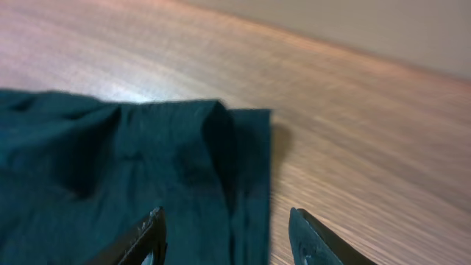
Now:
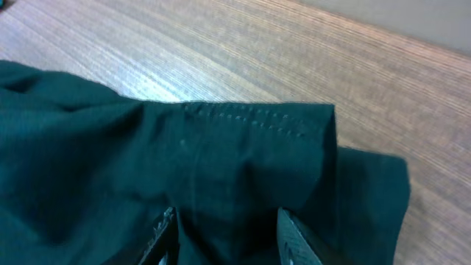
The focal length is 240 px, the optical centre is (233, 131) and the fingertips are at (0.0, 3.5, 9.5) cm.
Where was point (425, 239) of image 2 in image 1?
[291, 150]
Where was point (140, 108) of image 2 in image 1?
[118, 108]
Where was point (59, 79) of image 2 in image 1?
[51, 97]
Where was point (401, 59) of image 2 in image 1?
[282, 47]
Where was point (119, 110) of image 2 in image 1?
[106, 112]
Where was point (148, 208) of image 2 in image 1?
[135, 163]
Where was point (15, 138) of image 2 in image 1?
[44, 139]
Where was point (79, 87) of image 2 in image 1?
[70, 100]
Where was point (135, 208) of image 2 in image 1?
[128, 165]
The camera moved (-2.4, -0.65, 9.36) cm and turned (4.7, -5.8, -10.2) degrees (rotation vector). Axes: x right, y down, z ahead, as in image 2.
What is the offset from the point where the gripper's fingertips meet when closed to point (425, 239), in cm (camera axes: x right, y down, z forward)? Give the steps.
In image 1: (291, 150)
Lens distortion: small
Corrected for the turn = (291, 150) rotated by (-4.7, 5.8, 10.2) degrees = (312, 183)
Shift in x = 312 − 425 = -113 px
Pixels from centre = 312 − 233 = 79 px
Depth = (focal length × move right − pixels from centre × move ahead) / shift = (240 × (-2.4) − 79 × 9.36) / (-113) = (-576 − 739.44) / (-113) = -1315.44 / (-113) = 11.6 cm
Right of the camera = (x − centre x) × depth / focal length = (425 − 233) × 11.6 / 240 = 9.3 cm
Down from the camera = (y − centre y) × depth / focal length = (239 − 131) × 11.6 / 240 = 5.2 cm
Offset = (right, down, depth) − fingertips = (9.3, 5.2, 11.6) − (0.0, 3.5, 9.5) = (9.3, 1.7, 2.1) cm
Between the fingers? no
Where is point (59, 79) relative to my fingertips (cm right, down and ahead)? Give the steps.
In image 1: (51, 97)
Lens distortion: small
Corrected for the turn = (51, 97) rotated by (-4.7, 5.8, 10.2) degrees = (95, 91)
Shift in x = 95 − 59 = 36 px
Pixels from centre = 95 − 233 = -138 px
Depth = (focal length × move right − pixels from centre × move ahead) / shift = (240 × (-2.4) − (-138) × 9.36) / 36 = (-576 − (-1291.68)) / 36 = 715.68 / 36 = 19.9 cm
Right of the camera ≈ -14.7 cm
Down from the camera ≈ -4.4 cm
Offset = (right, down, depth) − fingertips = (-14.7, -4.4, 19.9) − (0.0, 3.5, 9.5) = (-14.7, -7.9, 10.4) cm
Between the fingers? no
